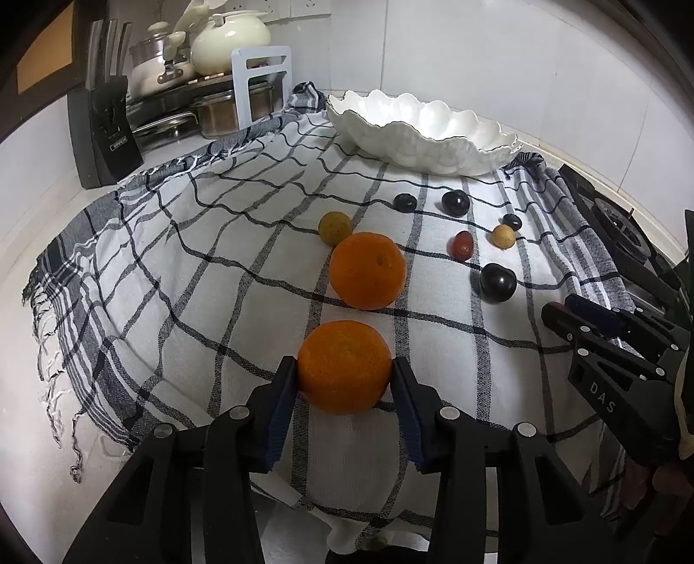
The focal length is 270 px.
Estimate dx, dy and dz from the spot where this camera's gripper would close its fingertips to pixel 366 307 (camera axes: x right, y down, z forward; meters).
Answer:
(0.013, -0.027, 0.021)

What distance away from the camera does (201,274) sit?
0.593ft

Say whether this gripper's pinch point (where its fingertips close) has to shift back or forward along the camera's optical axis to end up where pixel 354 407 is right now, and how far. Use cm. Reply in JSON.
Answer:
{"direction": "back", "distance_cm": 2.7}

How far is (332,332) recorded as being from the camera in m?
0.114

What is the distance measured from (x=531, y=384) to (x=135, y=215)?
0.413m

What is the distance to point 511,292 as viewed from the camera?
0.533 feet

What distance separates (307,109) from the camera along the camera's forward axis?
1.378ft

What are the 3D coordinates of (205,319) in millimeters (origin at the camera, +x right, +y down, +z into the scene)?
(-89, 16, 155)

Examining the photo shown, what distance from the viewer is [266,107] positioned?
0.409m

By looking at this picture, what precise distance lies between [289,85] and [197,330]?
0.527 metres

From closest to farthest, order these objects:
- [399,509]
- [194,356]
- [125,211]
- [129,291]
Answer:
[399,509] < [194,356] < [129,291] < [125,211]

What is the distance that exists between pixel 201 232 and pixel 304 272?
0.114 m

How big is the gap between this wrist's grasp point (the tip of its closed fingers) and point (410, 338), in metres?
0.047

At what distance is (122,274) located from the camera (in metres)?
0.179

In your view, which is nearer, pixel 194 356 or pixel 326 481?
pixel 326 481

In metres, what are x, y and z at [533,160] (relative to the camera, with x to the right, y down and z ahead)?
(0.324, -0.228, 0.327)

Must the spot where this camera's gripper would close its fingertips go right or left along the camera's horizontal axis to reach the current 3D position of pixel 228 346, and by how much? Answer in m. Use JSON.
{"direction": "left", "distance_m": 0.067}

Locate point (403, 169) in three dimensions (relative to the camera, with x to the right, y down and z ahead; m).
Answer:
(0.073, -0.154, 0.299)

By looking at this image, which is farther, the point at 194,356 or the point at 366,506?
the point at 194,356

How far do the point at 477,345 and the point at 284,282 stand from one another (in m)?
0.133

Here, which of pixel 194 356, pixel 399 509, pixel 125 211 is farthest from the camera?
pixel 125 211

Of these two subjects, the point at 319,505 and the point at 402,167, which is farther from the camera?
the point at 402,167

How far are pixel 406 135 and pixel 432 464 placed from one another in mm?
271

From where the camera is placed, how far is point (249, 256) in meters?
0.192

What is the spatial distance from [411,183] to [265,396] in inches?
10.70

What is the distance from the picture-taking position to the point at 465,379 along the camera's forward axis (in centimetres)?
13.7

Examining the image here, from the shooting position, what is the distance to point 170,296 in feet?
0.538
